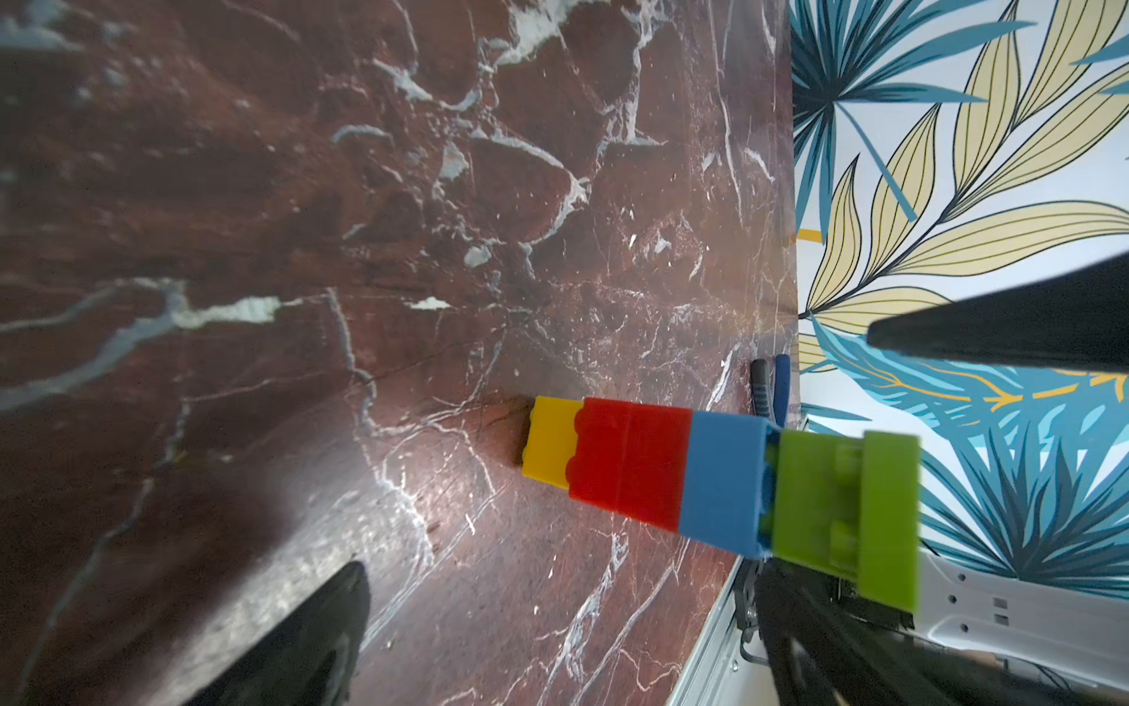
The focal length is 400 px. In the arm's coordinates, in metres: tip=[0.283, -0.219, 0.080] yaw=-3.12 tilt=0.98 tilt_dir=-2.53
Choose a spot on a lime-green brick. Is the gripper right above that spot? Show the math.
Lime-green brick: at (844, 513)
Where the gripper would land: (418, 510)
Offset right in the picture ≈ 0.040 m
Offset up in the picture ≈ 0.014 m
Picture right, in the arm's axes = (cos(yaw), sin(yaw)) = (cos(-3.12), sin(-3.12)) = (-1.000, -0.022)
Picture up, in the arm's axes = (-sin(yaw), cos(yaw)) = (0.022, -1.000)
Move = offset right · picture right + offset up · picture up = 0.040 · (-1.000, -0.022) + 0.014 · (0.022, -1.000) = (-0.040, -0.015) m
Target = tip + move = (0.283, -0.219) + (-0.040, -0.015) = (0.243, -0.234) m
Length of the move = √((-0.040)² + (-0.015)²) = 0.043 m
Lined up (within 0.02 m)? 0.043 ≥ 0.02, so no
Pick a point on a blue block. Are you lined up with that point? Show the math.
Blue block: at (731, 481)
Where the gripper would land: (418, 510)
Offset right in the picture ≈ 0.030 m
Offset up in the picture ≈ 0.019 m
Picture right, in the arm's axes = (cos(yaw), sin(yaw)) = (cos(-3.12), sin(-3.12)) = (-1.000, -0.022)
Picture up, in the arm's axes = (-sin(yaw), cos(yaw)) = (0.022, -1.000)
Move = offset right · picture right + offset up · picture up = 0.030 · (-1.000, -0.022) + 0.019 · (0.022, -1.000) = (-0.030, -0.020) m
Target = tip + move = (0.283, -0.219) + (-0.030, -0.020) = (0.253, -0.239) m
Length of the move = √((-0.030)² + (-0.020)²) = 0.036 m
Lined up (within 0.02 m)? 0.036 ≥ 0.02, so no
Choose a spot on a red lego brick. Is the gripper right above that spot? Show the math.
Red lego brick: at (625, 474)
Where the gripper would land: (418, 510)
Offset right in the picture ≈ 0.030 m
Offset up in the picture ≈ 0.015 m
Picture right, in the arm's axes = (cos(yaw), sin(yaw)) = (cos(-3.12), sin(-3.12)) = (-1.000, -0.022)
Picture up, in the arm's axes = (-sin(yaw), cos(yaw)) = (0.022, -1.000)
Move = offset right · picture right + offset up · picture up = 0.030 · (-1.000, -0.022) + 0.015 · (0.022, -1.000) = (-0.030, -0.016) m
Target = tip + move = (0.283, -0.219) + (-0.030, -0.016) = (0.253, -0.235) m
Length of the move = √((-0.030)² + (-0.016)²) = 0.034 m
Lined up (within 0.02 m)? 0.034 ≥ 0.02, so no
